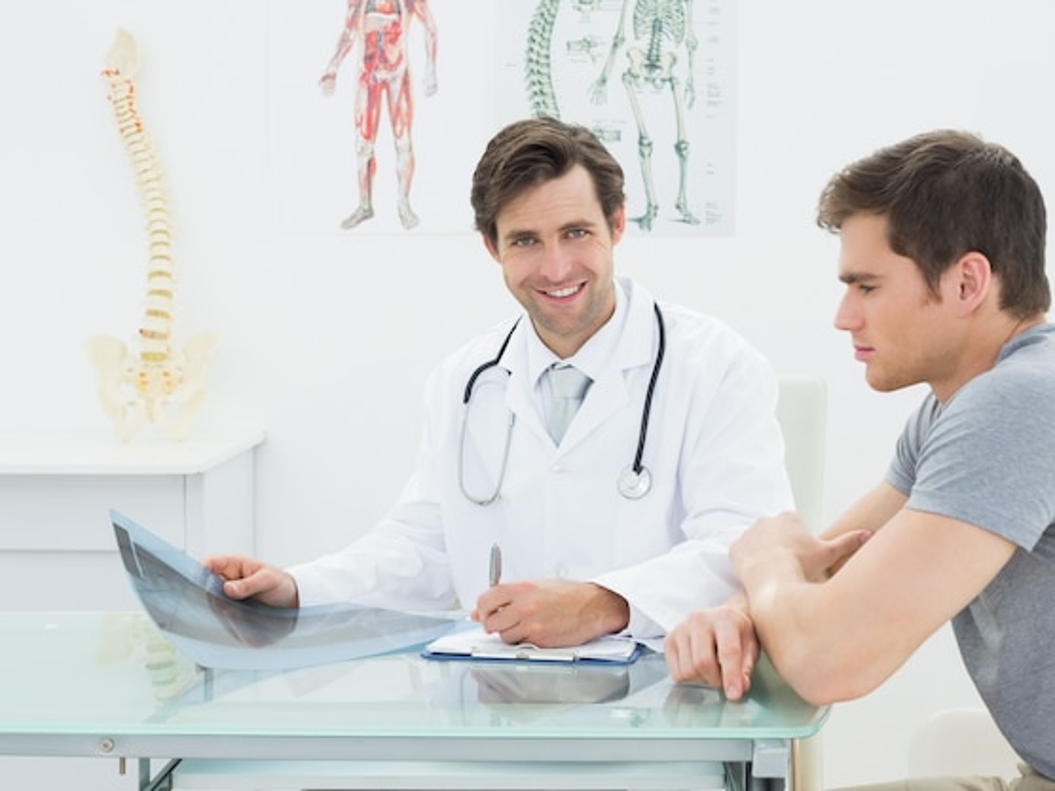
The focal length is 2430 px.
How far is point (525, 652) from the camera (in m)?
2.579
